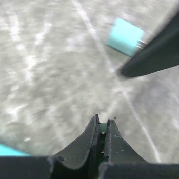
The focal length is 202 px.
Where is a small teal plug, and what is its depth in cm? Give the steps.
Location: (127, 36)
Edges: (120, 52), (133, 26)
Size in pixels = sqrt((133 - 120)^2 + (52 - 26)^2) = 29 px
Real size: about 4.3 cm
Depth = focal length * real size / size in pixels = 202 * 4.3 / 29 = 30.0 cm
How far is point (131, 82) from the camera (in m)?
0.298
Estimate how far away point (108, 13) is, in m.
0.328
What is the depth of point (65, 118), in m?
0.253
